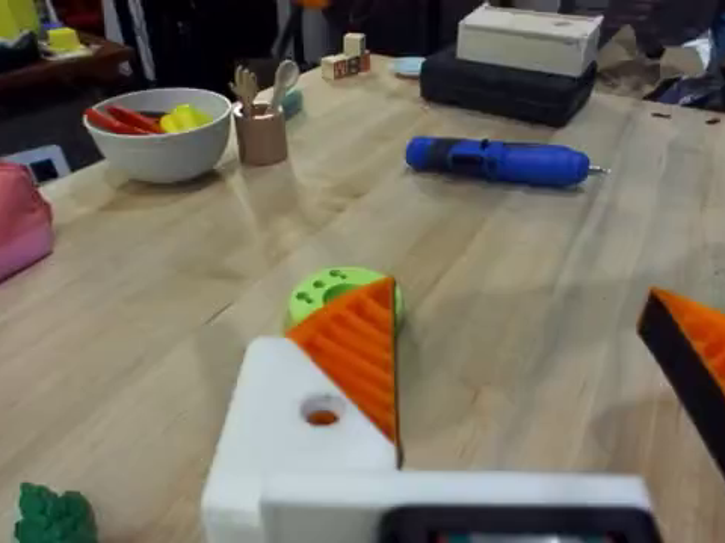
does point (351, 245) sit further than 1300 millimeters away from the lens
=> no
Let me check the distance from point (542, 507) to point (707, 94).
=> 1343 millimeters
Locate the white bowl and estimate the distance from the camera (millimetres).
=> (159, 142), 561 millimeters
